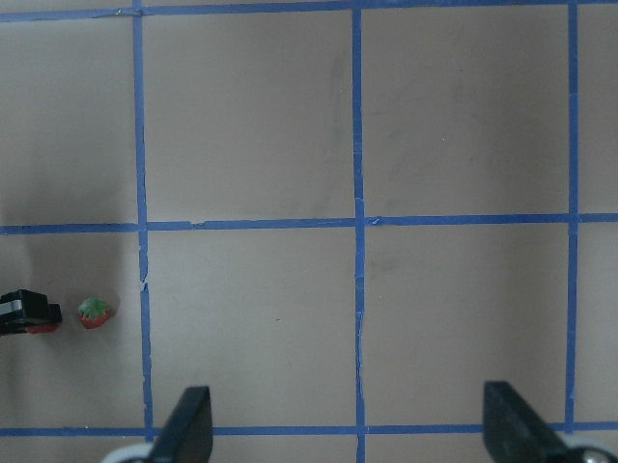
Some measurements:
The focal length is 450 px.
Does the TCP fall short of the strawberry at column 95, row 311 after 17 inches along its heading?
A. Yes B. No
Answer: B
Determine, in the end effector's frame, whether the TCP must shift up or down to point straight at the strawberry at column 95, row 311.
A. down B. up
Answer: A
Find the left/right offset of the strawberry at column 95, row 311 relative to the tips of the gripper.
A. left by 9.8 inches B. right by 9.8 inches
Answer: A
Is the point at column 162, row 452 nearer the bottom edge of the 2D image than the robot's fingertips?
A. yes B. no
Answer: A
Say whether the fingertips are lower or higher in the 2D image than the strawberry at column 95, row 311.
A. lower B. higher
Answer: A
